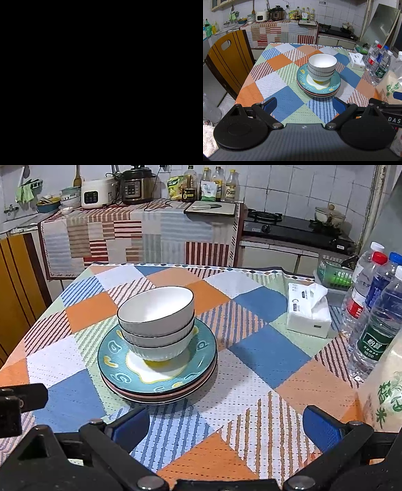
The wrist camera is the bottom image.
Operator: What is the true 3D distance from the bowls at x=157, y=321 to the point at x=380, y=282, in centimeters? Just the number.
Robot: 38
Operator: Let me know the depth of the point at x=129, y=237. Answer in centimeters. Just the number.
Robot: 144
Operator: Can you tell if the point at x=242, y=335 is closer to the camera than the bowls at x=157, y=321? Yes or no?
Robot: no
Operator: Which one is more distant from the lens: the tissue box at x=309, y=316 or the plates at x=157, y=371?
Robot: tissue box
